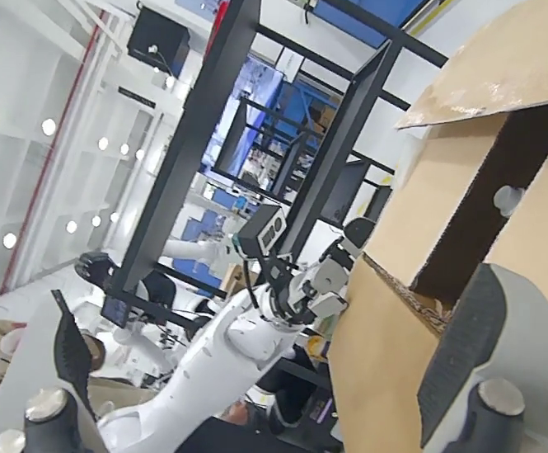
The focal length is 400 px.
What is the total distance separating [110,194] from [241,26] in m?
6.048

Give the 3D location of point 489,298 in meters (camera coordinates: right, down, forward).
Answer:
(0.047, 0.016, 0.086)

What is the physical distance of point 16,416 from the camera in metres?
0.079

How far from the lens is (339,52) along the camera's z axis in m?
3.526

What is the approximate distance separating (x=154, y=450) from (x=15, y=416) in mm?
635

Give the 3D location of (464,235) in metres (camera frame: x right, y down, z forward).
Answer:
(0.135, 0.009, 0.281)

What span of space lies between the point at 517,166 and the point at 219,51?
0.738 metres

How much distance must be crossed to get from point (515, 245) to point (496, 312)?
137 mm

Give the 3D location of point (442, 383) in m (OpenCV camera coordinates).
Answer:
(0.037, 0.035, 0.086)

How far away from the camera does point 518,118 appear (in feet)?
0.855

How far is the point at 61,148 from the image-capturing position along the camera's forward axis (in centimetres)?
581.5

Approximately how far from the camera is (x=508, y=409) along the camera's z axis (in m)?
0.066

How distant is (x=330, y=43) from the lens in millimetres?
3507

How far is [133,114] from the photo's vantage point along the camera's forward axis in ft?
19.985

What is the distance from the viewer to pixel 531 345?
0.243ft

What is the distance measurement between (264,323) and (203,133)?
630 mm

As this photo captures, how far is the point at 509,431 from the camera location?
0.210ft
